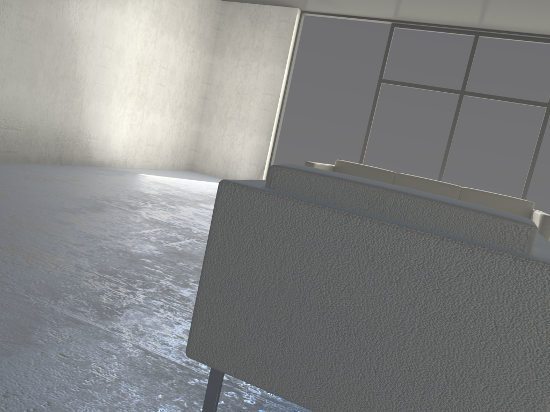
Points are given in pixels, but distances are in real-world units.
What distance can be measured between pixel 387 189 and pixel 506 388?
0.43 meters

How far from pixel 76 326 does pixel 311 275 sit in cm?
90

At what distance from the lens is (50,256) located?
212 cm

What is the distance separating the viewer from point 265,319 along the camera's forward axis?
105cm

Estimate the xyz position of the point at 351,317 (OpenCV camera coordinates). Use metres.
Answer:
(0.16, 0.23, 0.98)

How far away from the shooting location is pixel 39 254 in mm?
2113

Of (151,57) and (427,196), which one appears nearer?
(427,196)

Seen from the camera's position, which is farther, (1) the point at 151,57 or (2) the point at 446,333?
(1) the point at 151,57

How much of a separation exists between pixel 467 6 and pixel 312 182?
4.88 m

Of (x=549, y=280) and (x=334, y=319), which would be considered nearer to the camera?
(x=549, y=280)

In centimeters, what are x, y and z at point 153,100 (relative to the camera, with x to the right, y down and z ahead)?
(-153, -134, 603)

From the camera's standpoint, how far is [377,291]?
3.12 ft

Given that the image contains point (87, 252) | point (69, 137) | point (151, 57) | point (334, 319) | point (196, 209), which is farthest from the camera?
point (151, 57)

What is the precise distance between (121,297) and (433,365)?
127 cm

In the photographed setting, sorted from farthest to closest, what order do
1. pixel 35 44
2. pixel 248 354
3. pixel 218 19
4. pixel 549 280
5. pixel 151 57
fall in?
pixel 218 19 → pixel 151 57 → pixel 35 44 → pixel 248 354 → pixel 549 280

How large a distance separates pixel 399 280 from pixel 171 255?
5.87 ft

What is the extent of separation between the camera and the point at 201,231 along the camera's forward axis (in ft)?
10.6

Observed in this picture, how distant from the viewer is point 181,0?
19.9 ft

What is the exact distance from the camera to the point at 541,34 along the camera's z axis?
540 cm

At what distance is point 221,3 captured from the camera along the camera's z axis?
6.85 m

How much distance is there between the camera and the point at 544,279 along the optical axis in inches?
32.9

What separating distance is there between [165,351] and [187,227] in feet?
6.08

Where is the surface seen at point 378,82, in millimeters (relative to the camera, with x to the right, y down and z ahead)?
(1346, -1604, 6199)
